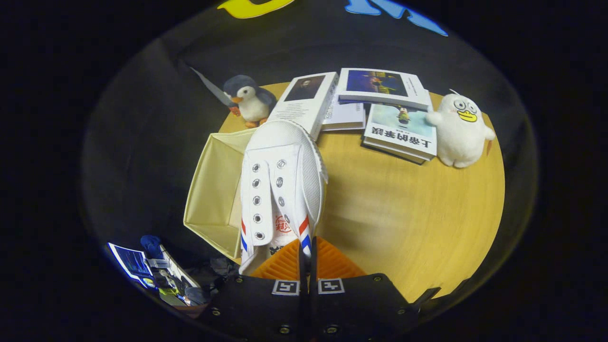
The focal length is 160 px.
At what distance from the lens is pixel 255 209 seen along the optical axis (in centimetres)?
12.6

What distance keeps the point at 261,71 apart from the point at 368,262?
0.930m

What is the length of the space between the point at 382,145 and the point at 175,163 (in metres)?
1.074

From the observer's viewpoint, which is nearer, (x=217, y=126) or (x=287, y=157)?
(x=287, y=157)

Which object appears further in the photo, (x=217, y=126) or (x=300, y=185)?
(x=217, y=126)

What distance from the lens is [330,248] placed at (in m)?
0.116

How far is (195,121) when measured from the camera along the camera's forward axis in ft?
2.448

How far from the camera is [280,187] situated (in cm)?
12.6

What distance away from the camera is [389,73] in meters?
0.310

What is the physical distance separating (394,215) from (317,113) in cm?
32.5

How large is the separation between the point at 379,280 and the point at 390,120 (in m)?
0.349

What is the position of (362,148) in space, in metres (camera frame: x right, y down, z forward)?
(0.134, -0.083, 0.375)

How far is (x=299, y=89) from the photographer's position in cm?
41.6

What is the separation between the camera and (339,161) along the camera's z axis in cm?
38.5

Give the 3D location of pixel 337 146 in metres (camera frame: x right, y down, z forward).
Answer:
(0.075, -0.093, 0.398)

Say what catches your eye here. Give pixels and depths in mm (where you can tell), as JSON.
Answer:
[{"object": "storage box", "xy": [213, 199], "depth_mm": 363}, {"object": "white duck plush", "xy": [460, 130]}, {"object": "penguin plush", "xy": [249, 100], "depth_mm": 395}]

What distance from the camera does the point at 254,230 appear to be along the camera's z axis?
122 mm

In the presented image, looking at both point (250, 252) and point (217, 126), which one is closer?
point (250, 252)
